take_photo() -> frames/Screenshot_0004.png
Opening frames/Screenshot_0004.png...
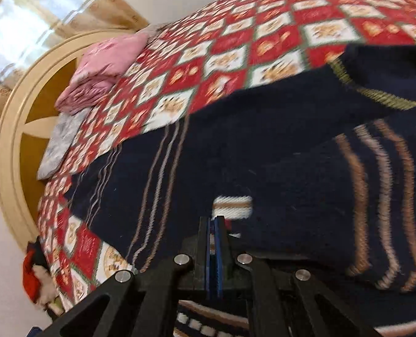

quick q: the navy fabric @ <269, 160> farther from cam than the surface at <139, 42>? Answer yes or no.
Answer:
no
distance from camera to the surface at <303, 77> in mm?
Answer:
The camera sees the surface at <303, 77> at a depth of 157 mm.
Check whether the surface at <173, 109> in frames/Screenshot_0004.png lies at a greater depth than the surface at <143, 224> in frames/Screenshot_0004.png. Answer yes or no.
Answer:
yes
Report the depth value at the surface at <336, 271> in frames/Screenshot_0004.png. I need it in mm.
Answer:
From where the picture was taken, the surface at <336, 271> in frames/Screenshot_0004.png is about 81 mm away.
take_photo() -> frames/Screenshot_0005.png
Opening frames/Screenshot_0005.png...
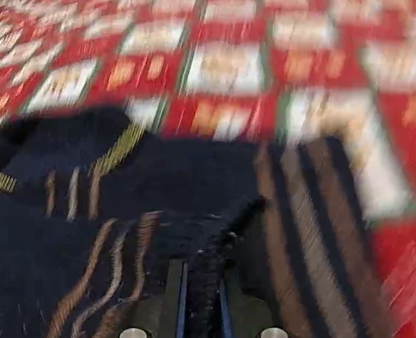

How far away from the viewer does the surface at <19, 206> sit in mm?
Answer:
Measured from the camera, the surface at <19, 206> is 205 mm away.
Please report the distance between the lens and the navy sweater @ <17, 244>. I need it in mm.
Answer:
Looking through the camera, the navy sweater @ <17, 244> is about 181 mm away.
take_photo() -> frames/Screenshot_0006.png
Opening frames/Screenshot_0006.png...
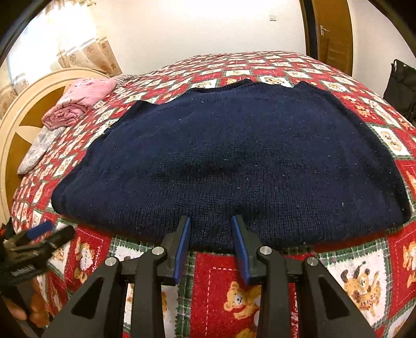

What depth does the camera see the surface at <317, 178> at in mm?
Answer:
The surface at <317, 178> sits 115 mm from the camera.
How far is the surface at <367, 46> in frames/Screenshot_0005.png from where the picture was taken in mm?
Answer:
Looking through the camera, the surface at <367, 46> in frames/Screenshot_0005.png is about 355 mm away.
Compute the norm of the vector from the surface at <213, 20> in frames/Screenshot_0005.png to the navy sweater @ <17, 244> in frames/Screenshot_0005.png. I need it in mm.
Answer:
A string stretched from the surface at <213, 20> in frames/Screenshot_0005.png to the navy sweater @ <17, 244> in frames/Screenshot_0005.png would measure 387 mm.
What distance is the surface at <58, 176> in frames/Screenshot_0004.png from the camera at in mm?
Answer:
Seen from the camera, the surface at <58, 176> in frames/Screenshot_0004.png lies at a depth of 647 mm.
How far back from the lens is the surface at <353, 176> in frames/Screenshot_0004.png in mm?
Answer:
The depth of the surface at <353, 176> in frames/Screenshot_0004.png is 98 mm.
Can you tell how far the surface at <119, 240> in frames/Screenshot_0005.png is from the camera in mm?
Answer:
The camera's distance to the surface at <119, 240> in frames/Screenshot_0005.png comes out to 183 mm.
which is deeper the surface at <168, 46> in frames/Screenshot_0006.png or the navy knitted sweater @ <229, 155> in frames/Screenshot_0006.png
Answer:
Comparing the navy knitted sweater @ <229, 155> in frames/Screenshot_0006.png and the surface at <168, 46> in frames/Screenshot_0006.png, the more distant object is the surface at <168, 46> in frames/Screenshot_0006.png.
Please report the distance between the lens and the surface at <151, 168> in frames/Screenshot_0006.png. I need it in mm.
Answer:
The camera is separated from the surface at <151, 168> in frames/Screenshot_0006.png by 158 mm.
